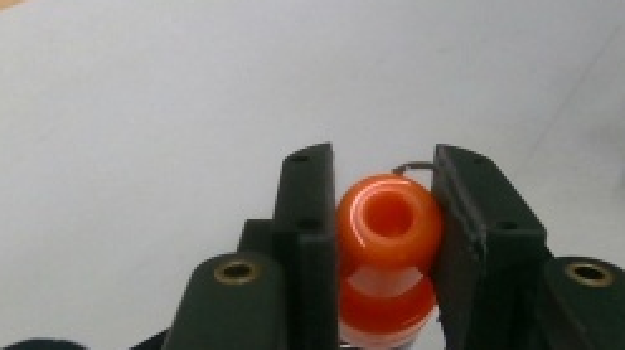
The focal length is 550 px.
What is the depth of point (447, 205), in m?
0.10
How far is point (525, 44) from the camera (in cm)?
38.3
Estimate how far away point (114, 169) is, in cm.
25.5
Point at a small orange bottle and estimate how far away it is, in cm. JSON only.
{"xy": [386, 210], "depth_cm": 10.3}
